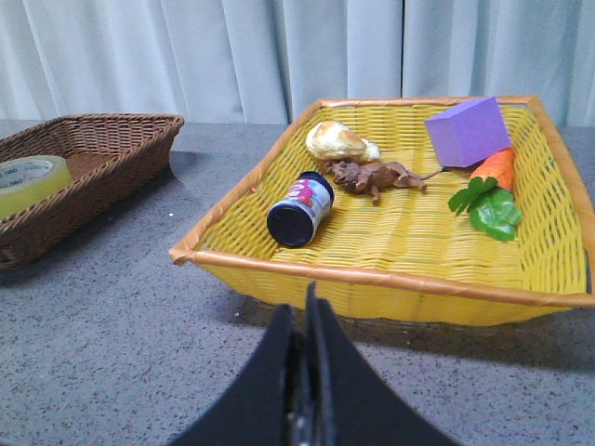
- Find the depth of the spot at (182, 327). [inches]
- 14.5 inches
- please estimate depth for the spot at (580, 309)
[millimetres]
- 347 millimetres
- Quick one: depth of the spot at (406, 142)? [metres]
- 0.617 metres
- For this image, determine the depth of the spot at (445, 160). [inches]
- 21.3 inches
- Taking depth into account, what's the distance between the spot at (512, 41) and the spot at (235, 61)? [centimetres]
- 42.7 centimetres
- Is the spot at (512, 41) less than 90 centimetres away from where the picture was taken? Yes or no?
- yes
